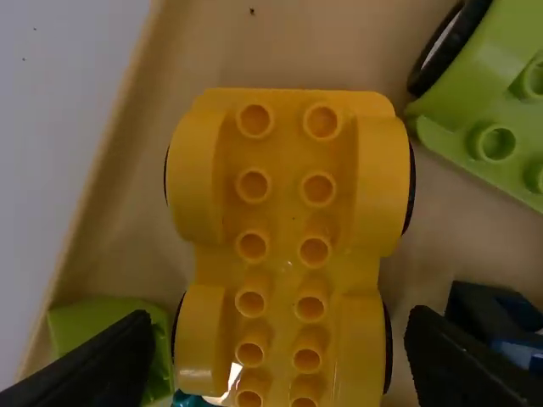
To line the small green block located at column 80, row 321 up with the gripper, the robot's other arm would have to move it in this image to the right.
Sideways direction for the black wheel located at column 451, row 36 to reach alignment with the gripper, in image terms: left.
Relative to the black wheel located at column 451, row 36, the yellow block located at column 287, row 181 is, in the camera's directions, 38 mm left, 33 mm down and 3 mm forward.
